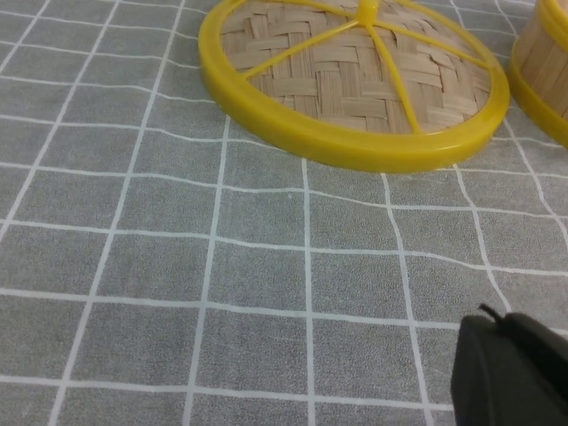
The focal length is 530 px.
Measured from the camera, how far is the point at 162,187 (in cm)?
28.3

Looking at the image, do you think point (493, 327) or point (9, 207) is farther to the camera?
point (9, 207)

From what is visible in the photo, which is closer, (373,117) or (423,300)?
(423,300)

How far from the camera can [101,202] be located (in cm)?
27.1

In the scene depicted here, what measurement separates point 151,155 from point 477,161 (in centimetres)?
20.1

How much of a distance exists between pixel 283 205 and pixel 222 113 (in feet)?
0.280

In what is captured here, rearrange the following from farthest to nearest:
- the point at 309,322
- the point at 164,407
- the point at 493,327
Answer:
the point at 309,322
the point at 164,407
the point at 493,327

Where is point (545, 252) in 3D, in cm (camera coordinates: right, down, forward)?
(14.1, 2.2, 28.9)

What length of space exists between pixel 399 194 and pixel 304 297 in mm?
97

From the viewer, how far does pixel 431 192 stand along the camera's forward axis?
313 mm

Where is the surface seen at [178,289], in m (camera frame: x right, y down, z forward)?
(-0.047, 0.034, 0.240)

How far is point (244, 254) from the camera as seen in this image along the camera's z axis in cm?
26.0

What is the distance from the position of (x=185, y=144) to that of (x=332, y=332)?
0.143m

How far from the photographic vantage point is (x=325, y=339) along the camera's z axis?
0.232 m

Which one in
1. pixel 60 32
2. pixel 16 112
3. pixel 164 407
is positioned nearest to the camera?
pixel 164 407

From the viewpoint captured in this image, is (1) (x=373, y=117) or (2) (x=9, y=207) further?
(1) (x=373, y=117)

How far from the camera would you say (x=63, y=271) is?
238 mm

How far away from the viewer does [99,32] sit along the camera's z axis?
382 mm

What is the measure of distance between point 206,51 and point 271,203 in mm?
130

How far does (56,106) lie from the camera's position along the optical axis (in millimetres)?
317

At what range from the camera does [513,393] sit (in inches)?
3.40

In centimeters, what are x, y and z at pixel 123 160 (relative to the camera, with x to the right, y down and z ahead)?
(-8.8, -2.9, 29.3)

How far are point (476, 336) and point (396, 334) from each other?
0.140 m
